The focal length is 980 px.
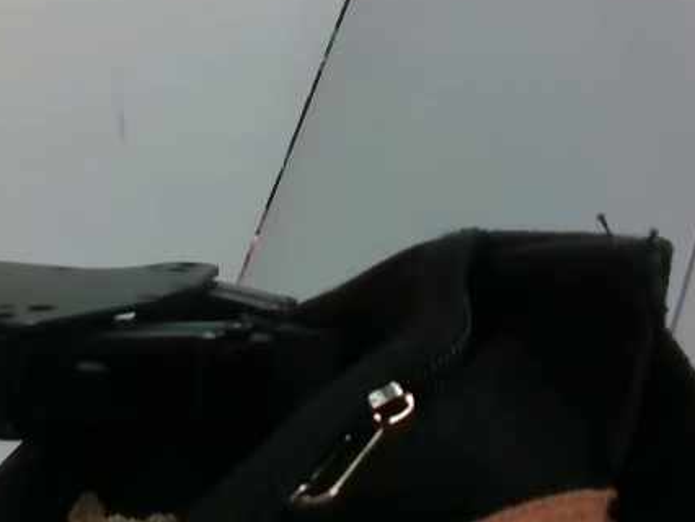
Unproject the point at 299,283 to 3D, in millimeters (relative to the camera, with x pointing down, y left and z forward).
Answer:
(17, 36, 747)

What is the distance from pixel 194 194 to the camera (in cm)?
77.4

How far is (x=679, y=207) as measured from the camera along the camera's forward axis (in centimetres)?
62.2

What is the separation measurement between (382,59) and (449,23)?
0.06 metres

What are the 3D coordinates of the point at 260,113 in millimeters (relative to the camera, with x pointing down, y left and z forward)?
(-118, 69, 784)

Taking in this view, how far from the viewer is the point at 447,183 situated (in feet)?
2.30

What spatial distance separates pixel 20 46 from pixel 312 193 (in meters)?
0.24

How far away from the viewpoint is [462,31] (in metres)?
0.72

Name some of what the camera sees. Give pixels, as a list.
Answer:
- zipper (428, 372)

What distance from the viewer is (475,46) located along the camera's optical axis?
0.72 metres

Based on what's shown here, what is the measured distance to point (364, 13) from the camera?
77.0 centimetres

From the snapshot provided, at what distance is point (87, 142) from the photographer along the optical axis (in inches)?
28.66

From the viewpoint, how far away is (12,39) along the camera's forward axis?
695 mm

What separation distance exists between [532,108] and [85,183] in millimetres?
329

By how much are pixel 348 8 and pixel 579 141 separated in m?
0.23
